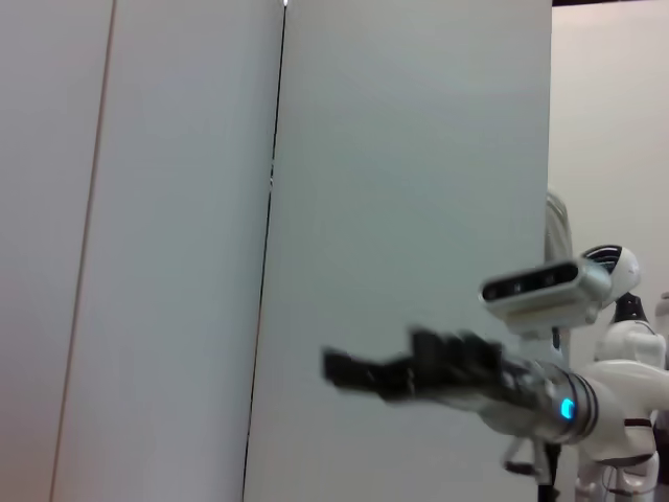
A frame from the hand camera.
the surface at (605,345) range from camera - 192.6 cm
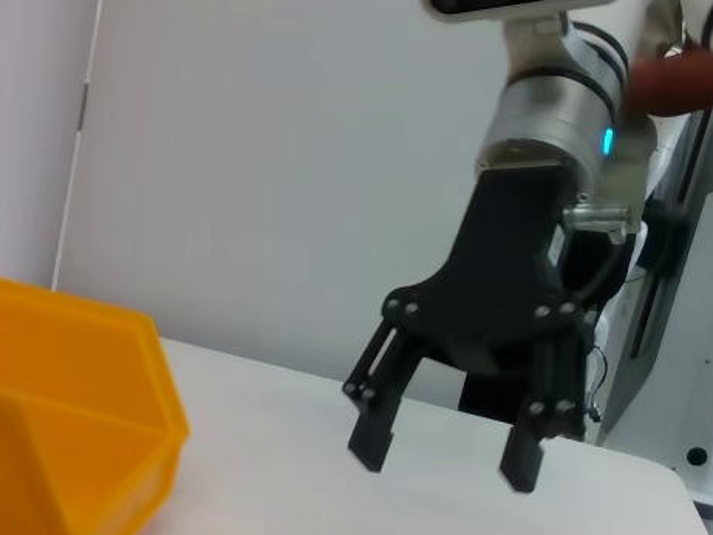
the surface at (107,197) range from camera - 88.8 cm
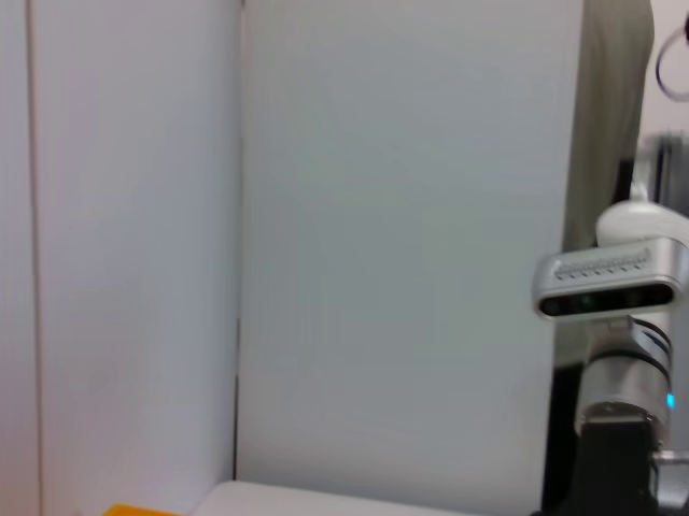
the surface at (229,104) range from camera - 78.2 cm
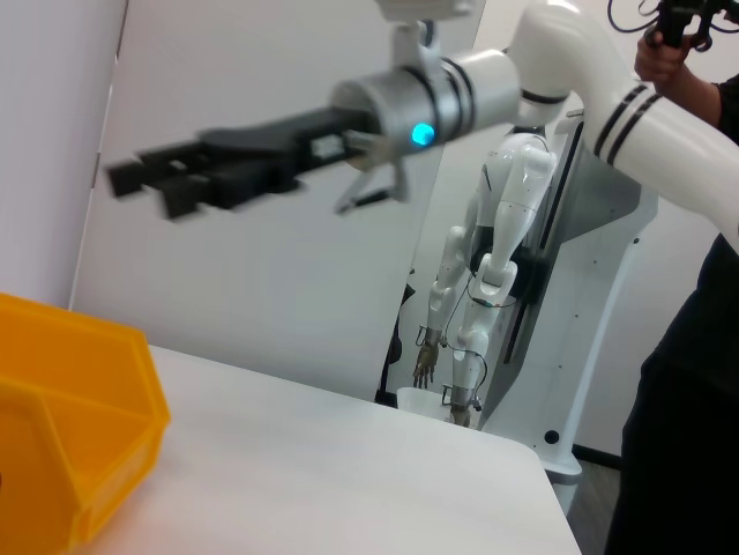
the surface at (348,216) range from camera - 83.8 cm
